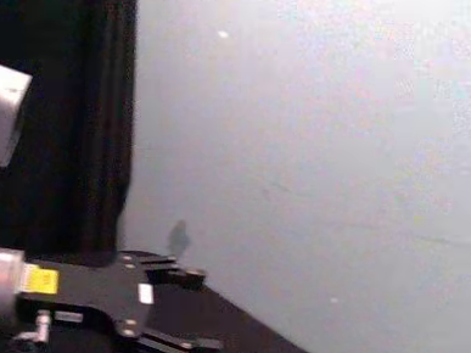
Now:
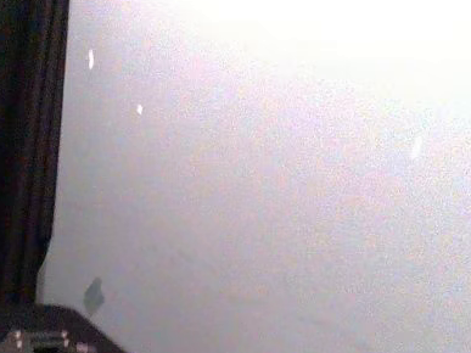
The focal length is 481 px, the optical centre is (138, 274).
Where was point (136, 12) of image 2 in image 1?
out of view
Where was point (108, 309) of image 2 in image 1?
[196, 250]
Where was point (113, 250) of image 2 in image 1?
[199, 188]
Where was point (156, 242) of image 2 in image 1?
[247, 175]
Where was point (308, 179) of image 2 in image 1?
[433, 80]
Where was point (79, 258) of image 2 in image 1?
[162, 201]
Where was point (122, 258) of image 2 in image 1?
[209, 196]
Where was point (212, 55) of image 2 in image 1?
out of view
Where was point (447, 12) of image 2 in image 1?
out of view
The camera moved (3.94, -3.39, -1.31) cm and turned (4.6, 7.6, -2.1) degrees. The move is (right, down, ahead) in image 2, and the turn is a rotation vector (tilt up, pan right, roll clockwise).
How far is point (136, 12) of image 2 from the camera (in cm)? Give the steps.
Same point in image 1: out of view, so can't triangulate
Depth ≈ 73.6 cm
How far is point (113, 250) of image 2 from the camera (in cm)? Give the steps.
Same point in image 1: (199, 188)
Lens distortion: small
Without the rotation = (199, 188) rotated by (-4.6, -7.6, 2.1) degrees = (137, 229)
Disparity in x = 137 − 113 = 24 px
Pixels from centre = 137 − 138 = -1 px
Depth = (focal length × move right − pixels from centre × move ahead) / disparity = (481 × 3.94 − (-1) × (-1.31)) / 24 = (1895.14 − 1.31) / 24 = 1893.83 / 24 = 78.9 cm
